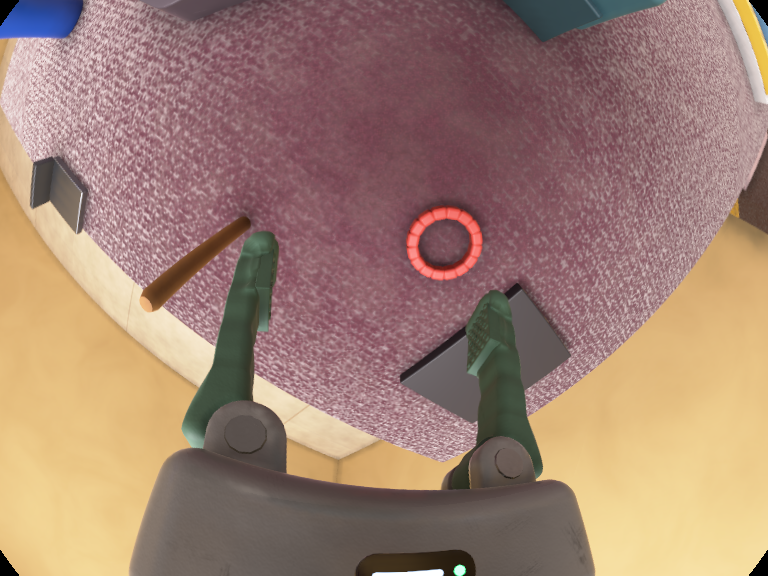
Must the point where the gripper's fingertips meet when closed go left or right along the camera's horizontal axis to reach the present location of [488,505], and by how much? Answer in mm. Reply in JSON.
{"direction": "right", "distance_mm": 21}

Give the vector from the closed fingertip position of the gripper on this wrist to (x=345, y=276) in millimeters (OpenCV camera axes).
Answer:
(-34, -9, 119)

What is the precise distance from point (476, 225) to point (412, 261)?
62 millimetres

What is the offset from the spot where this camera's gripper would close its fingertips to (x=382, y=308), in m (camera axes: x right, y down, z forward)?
(0.000, 0.021, 0.137)

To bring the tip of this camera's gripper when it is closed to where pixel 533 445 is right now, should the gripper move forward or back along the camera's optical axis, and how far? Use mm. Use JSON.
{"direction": "back", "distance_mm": 69}

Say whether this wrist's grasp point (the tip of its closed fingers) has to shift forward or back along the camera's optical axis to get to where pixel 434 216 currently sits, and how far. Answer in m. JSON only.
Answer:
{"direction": "forward", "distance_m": 0.080}

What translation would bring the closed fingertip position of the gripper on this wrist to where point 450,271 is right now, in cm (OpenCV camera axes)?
(6.0, -1.3, 10.4)

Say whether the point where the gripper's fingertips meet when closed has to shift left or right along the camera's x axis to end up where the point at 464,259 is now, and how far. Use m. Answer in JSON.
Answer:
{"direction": "right", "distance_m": 0.072}

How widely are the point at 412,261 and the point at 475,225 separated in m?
0.06

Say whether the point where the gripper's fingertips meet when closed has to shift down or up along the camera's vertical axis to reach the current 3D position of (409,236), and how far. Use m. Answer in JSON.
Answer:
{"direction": "up", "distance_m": 0.040}

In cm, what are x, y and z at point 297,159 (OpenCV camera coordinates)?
(-6.9, -10.3, 20.1)

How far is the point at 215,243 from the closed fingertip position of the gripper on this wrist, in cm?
12.7

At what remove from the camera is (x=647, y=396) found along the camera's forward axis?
0.63 m

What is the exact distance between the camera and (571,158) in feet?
0.64

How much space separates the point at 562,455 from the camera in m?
0.77

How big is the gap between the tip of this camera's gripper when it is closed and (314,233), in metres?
0.12

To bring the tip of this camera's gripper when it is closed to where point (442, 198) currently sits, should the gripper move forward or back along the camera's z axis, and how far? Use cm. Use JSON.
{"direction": "forward", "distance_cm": 8.4}

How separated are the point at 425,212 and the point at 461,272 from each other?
63mm

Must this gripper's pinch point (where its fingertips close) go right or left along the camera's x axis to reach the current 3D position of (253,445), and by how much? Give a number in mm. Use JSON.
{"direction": "left", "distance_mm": 25}

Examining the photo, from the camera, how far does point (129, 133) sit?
0.17m
